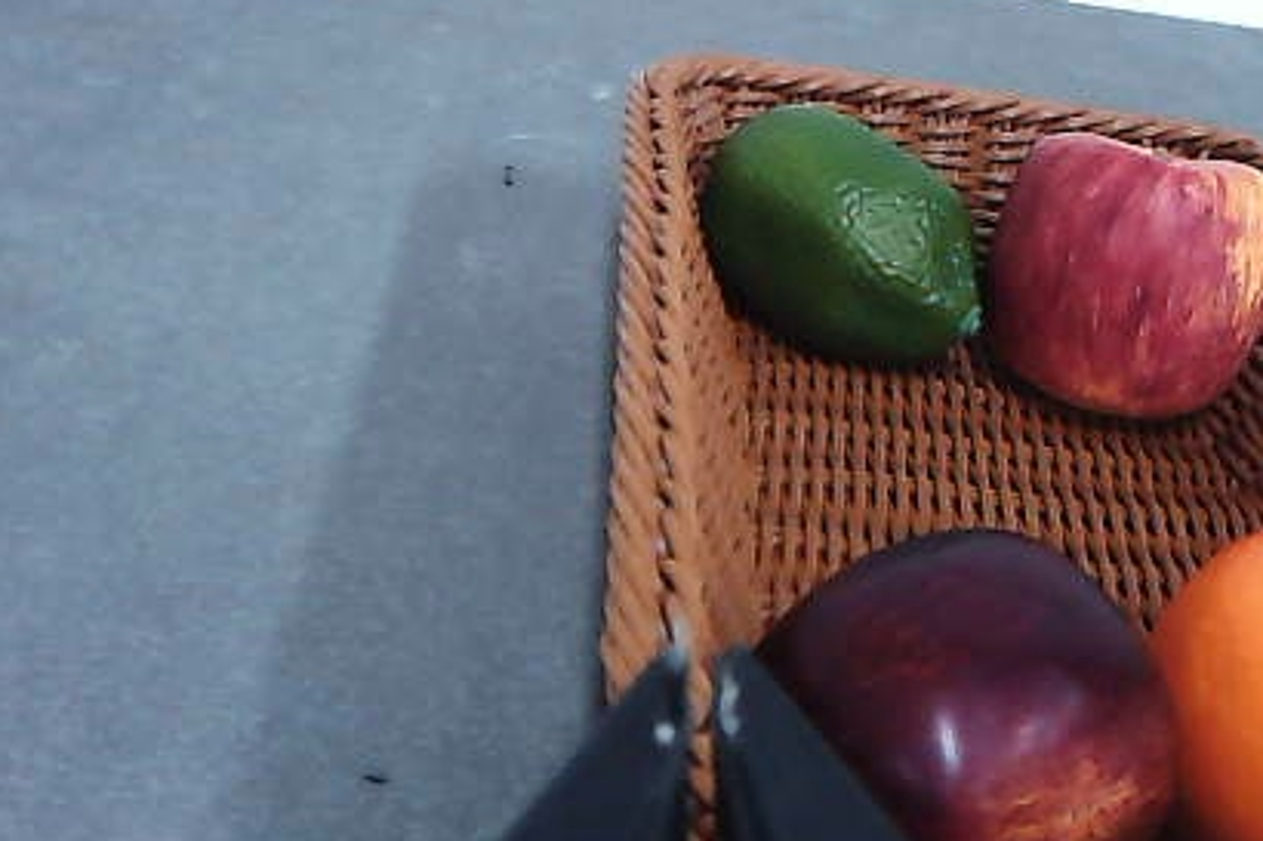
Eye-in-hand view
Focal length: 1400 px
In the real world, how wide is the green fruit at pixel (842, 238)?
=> 57 millimeters.
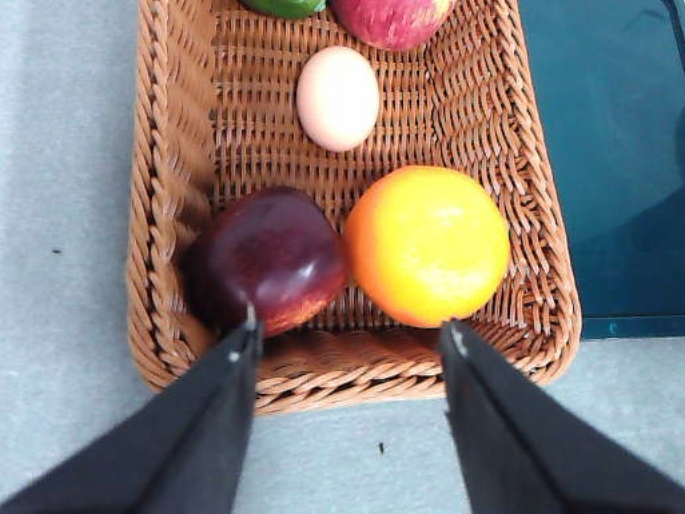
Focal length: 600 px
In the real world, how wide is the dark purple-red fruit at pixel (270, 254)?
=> 68 millimeters.
